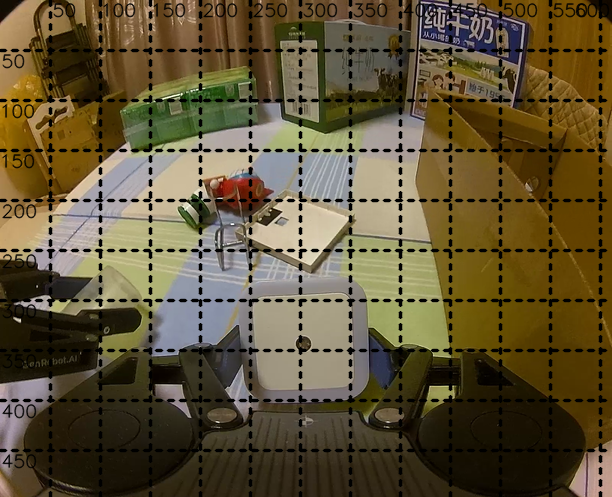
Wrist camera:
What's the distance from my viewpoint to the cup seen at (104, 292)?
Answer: It's 6.7 inches away.
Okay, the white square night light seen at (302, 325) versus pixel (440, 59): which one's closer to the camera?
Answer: The white square night light seen at (302, 325) is nearer the lens.
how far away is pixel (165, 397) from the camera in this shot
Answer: The depth is 5.9 inches.
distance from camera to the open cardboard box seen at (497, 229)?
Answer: The camera is 4.9 inches from the open cardboard box seen at (497, 229).
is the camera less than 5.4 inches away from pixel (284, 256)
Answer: Nope
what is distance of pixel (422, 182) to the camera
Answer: Estimated at 11.9 inches.
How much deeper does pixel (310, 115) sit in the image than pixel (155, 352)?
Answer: I'd say 10.3 inches.
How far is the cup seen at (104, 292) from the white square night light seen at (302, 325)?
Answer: That's roughly 6.0 inches.
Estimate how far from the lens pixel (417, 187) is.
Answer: Roughly 12.9 inches.
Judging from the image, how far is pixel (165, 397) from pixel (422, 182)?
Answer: About 12.7 inches, straight-line.
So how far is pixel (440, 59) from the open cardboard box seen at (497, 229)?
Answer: approx 19.7 inches
